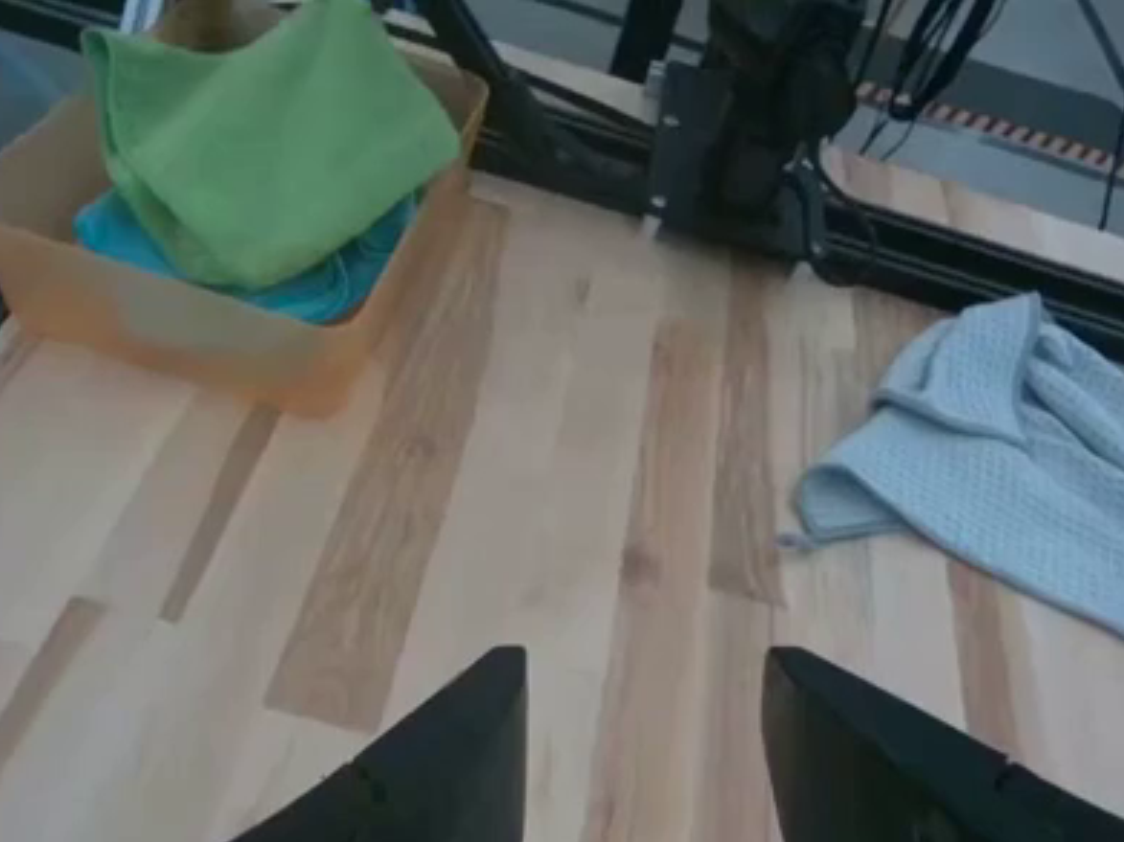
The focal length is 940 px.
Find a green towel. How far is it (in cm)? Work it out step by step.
Position in the image: (271, 139)
Opposite edges: (109, 169), (447, 118)
Size in the image = sqrt((447 - 109)^2 + (169 - 118)^2) = 342 px
Real size: about 16.3 cm
Distance = focal length * real size / size in the image = 940 * 16.3 / 342 = 44.8 cm
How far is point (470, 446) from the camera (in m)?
0.472
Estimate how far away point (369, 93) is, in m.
0.455
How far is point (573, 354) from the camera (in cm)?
53.2
